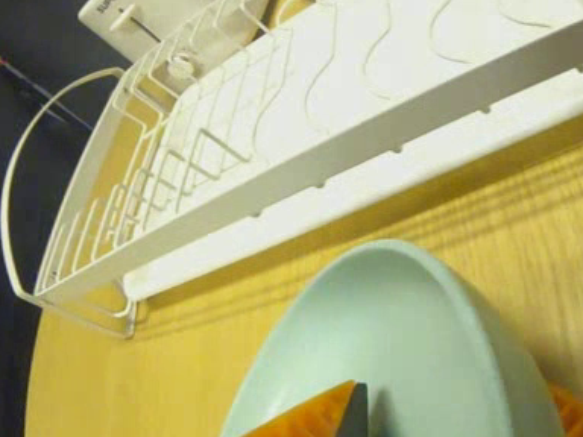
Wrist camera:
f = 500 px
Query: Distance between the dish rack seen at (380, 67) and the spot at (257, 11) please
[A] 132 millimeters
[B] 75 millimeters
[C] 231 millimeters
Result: C
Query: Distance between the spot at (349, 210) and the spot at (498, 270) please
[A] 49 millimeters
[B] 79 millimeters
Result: B
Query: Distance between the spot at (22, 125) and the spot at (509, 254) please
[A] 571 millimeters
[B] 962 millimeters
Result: B
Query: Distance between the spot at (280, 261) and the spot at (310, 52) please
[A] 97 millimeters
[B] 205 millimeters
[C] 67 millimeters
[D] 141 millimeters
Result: B
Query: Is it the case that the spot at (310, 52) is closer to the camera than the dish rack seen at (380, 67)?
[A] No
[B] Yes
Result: A
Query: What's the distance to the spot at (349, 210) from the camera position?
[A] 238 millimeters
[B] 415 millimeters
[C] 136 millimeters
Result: A
